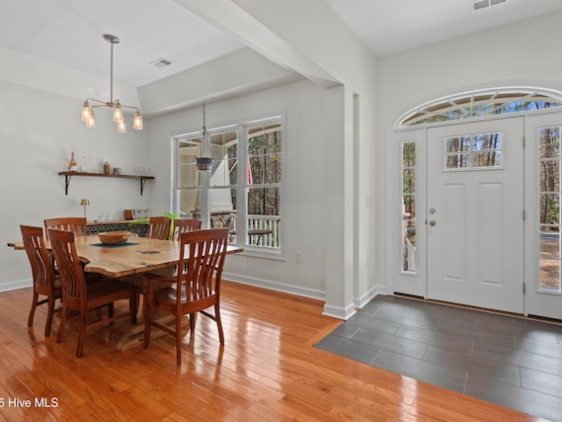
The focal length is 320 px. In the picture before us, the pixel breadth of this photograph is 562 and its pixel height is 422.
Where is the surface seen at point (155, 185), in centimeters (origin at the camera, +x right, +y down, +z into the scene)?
(-234, -48, 599)

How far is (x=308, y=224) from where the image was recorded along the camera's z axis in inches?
163

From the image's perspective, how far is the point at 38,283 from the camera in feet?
9.86

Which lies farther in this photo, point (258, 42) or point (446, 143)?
point (446, 143)

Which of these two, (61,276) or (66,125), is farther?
(66,125)

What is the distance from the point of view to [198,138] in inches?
218

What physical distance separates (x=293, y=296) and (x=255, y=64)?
301cm

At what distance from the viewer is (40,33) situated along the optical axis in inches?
147

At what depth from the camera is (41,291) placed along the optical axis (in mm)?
2951

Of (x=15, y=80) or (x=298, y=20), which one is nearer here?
(x=298, y=20)

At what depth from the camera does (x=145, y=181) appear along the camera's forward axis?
6.00m

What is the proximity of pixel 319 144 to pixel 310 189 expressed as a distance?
57 centimetres

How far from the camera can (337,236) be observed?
11.3 feet

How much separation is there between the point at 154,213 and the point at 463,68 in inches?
210

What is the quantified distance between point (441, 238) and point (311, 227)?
156 centimetres

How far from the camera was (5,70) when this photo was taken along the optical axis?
4.24 metres

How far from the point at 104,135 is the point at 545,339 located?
20.9 ft

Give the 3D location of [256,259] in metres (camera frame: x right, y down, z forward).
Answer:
(-0.36, 0.70, 4.64)

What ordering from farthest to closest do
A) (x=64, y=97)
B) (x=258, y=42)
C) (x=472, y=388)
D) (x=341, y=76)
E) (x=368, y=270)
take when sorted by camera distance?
(x=64, y=97) → (x=368, y=270) → (x=341, y=76) → (x=258, y=42) → (x=472, y=388)

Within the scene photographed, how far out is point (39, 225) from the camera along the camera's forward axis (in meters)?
4.59

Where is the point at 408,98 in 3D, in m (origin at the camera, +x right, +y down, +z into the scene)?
(1.57, -1.39, 3.90)

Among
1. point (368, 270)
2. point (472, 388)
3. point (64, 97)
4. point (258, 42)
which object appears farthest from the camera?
point (64, 97)

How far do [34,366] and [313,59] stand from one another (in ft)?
10.9
